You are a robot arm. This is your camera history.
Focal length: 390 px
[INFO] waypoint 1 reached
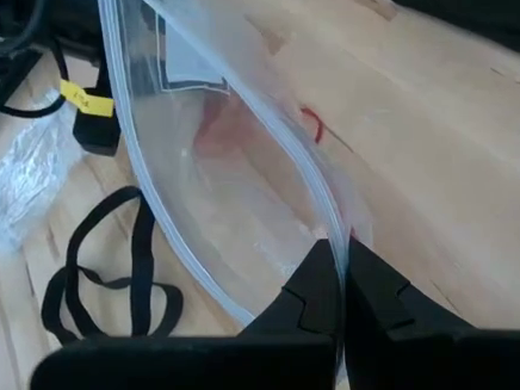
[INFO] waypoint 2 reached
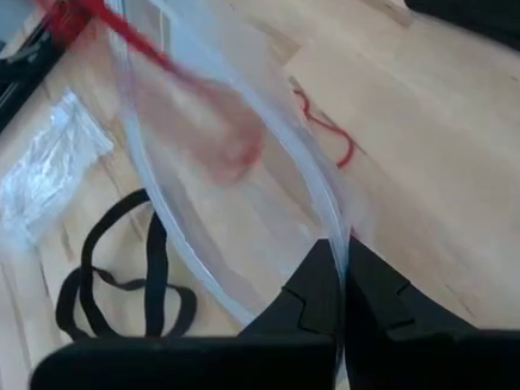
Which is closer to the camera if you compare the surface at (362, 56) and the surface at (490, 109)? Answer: The surface at (490, 109)
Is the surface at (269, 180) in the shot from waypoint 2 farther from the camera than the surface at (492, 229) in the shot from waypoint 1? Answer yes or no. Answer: Yes
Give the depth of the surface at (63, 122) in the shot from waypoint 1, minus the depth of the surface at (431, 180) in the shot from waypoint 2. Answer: 23.8 centimetres
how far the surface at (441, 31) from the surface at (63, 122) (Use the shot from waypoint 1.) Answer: ~40.5 centimetres
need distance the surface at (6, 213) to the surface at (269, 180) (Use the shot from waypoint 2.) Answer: ~38.2 centimetres
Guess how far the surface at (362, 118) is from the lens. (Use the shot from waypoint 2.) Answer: ~25.9 centimetres
